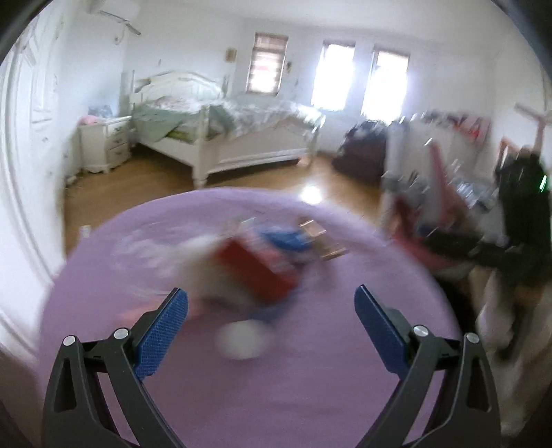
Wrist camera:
[INFO] purple cloth visible: true
